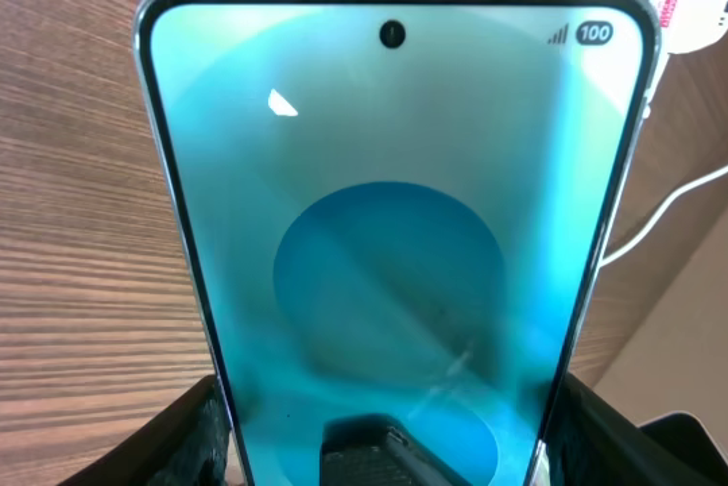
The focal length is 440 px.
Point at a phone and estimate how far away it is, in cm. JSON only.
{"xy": [397, 137], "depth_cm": 6.7}
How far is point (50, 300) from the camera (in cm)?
20.8
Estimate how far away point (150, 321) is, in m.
0.24
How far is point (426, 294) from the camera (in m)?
0.08
